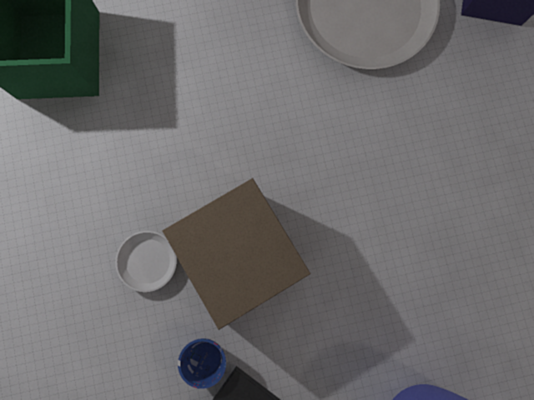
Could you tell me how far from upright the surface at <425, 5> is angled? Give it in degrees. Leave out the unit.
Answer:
64
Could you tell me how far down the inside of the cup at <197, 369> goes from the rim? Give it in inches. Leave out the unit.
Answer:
1.2
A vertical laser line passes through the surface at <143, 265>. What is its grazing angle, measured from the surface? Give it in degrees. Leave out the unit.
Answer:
90
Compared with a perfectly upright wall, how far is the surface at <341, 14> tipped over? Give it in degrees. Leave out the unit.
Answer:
90
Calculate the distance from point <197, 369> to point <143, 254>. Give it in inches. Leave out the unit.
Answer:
5.1
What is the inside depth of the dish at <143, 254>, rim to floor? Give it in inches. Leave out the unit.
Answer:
0.3
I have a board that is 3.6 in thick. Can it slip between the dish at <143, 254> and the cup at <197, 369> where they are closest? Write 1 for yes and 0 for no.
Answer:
0
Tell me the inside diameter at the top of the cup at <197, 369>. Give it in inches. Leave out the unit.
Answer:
1.6
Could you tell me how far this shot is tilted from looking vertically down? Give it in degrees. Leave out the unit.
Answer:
9
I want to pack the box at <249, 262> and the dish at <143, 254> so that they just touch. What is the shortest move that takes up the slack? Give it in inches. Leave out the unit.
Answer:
0.2
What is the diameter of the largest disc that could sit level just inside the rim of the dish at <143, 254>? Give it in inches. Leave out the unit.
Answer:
2.3
